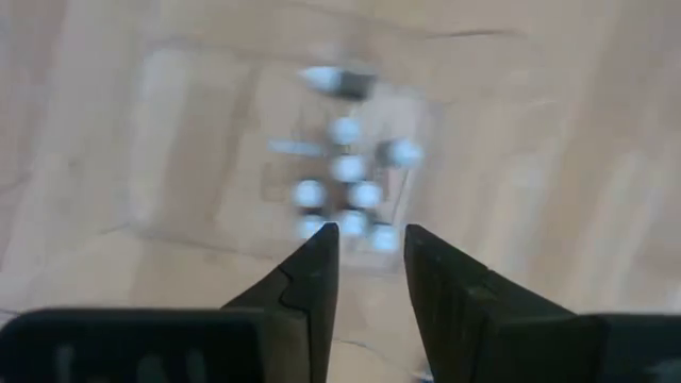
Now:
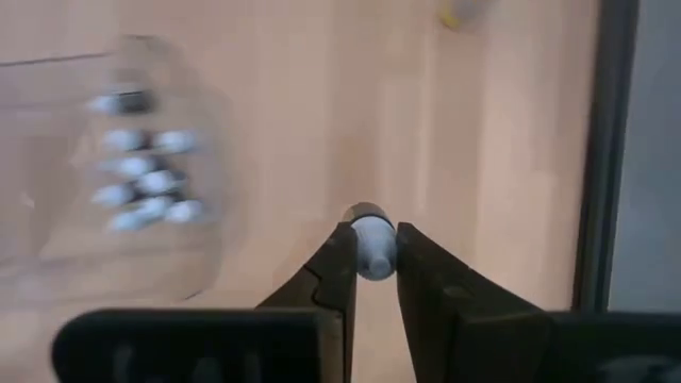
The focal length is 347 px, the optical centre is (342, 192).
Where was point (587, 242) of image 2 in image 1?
out of view
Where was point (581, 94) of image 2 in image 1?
out of view
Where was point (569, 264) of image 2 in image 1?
out of view
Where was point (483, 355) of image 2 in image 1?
on the gripper
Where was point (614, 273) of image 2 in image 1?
out of view
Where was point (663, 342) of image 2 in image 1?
on the gripper
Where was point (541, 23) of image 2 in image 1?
out of view
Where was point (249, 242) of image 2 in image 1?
hidden
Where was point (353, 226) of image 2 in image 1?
on the gripper
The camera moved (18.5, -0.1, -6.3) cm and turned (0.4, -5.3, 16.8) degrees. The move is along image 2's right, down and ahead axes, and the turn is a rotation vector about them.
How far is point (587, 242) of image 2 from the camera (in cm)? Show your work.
In image 1: out of view, so can't triangulate
Depth ≈ 31.5 cm
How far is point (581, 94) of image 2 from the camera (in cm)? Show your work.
In image 1: out of view, so can't triangulate
Depth ≈ 30.7 cm
